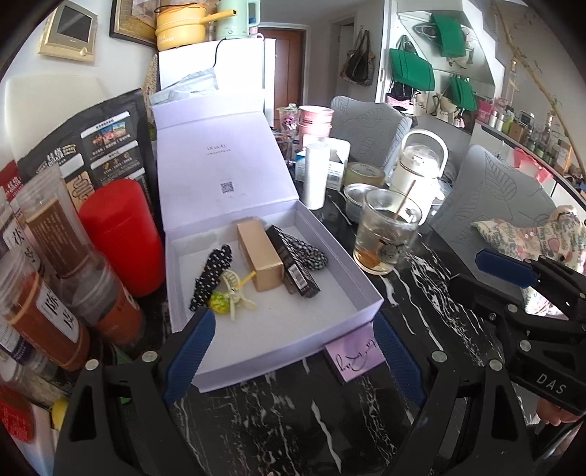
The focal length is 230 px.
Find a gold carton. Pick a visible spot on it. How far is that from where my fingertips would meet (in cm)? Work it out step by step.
Where the fingertips would meet: pixel (291, 306), depth ≈ 13.1 cm
Gold carton: pixel (259, 256), depth ≈ 28.2 cm
Ahead = object depth - fingertip depth = 28.2 - 13.1 = 15.1 cm
Right of the fingertips ≈ -4.0 cm
Down from the fingertips ≈ -2.4 cm
Total distance = √(ahead² + right² + down²) = √(15.1² + (-4.0)² + (-2.4)²) = 15.8 cm
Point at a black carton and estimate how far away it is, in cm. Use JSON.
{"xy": [293, 263], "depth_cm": 29.0}
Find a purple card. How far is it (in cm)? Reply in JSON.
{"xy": [353, 353], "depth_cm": 22.4}
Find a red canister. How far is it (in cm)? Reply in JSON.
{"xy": [121, 234], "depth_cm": 20.6}
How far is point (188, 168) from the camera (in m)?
0.33
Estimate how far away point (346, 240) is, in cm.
38.8
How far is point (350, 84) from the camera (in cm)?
198.6
